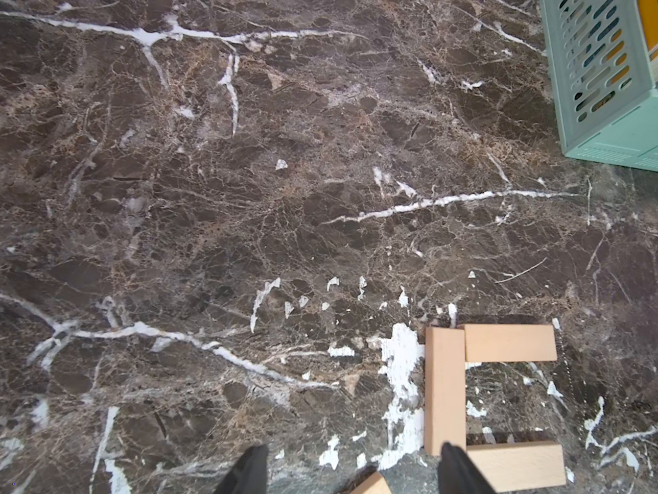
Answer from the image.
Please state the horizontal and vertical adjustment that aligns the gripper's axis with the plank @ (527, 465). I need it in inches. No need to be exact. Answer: Right 5 in; down 6 in.
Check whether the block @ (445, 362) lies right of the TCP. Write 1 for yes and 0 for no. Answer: 1
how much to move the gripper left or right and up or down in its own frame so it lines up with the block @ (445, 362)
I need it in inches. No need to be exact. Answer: Right 3 in; down 3 in.
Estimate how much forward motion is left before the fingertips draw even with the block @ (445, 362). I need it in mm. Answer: 140 mm.
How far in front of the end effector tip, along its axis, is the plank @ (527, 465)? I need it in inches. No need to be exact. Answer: 4 in.
